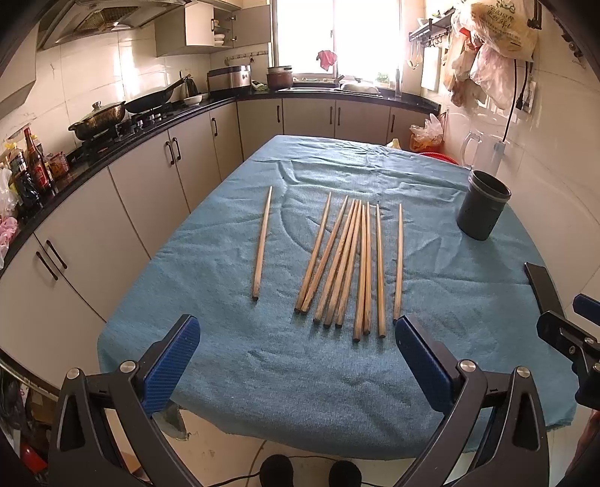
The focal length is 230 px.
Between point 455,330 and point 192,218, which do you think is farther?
point 192,218

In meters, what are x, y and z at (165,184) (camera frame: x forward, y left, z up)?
(0.972, 0.654, 0.320)

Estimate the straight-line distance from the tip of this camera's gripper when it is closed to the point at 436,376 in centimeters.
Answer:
8.5

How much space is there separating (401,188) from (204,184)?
1.22 metres

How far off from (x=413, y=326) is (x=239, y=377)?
0.15 m

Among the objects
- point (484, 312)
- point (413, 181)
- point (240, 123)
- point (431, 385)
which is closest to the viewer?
point (431, 385)

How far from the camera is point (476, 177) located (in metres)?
0.28

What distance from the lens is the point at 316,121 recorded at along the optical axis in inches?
55.70

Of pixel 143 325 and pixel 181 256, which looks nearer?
pixel 143 325

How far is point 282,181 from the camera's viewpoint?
434mm

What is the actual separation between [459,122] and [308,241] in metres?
1.20

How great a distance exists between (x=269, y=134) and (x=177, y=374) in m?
1.74

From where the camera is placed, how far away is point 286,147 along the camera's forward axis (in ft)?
1.90

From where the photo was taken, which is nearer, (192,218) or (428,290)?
(428,290)

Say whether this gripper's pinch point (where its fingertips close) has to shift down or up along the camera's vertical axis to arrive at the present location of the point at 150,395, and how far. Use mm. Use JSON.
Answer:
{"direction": "down", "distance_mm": 17}

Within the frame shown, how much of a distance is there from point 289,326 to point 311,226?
0.16 meters

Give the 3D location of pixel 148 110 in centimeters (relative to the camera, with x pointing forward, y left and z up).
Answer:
(96.6, 88.8, 82.5)

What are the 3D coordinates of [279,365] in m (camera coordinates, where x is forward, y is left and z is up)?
(0.185, 0.016, -0.103)

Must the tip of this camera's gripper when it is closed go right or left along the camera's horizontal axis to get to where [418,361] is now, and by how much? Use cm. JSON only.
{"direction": "right", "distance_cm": 5.2}

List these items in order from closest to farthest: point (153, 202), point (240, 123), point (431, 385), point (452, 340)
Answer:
point (431, 385) → point (452, 340) → point (153, 202) → point (240, 123)

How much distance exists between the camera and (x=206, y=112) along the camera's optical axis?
1.13 metres

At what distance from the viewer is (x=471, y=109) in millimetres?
705

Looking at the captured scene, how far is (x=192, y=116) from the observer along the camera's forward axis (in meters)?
1.02

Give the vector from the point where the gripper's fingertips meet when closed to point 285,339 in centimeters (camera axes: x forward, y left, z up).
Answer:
(7.5, 1.1, -5.0)

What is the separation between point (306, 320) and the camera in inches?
8.77

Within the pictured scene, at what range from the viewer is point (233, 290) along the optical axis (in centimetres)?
24.8

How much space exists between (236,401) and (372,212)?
12.83 inches
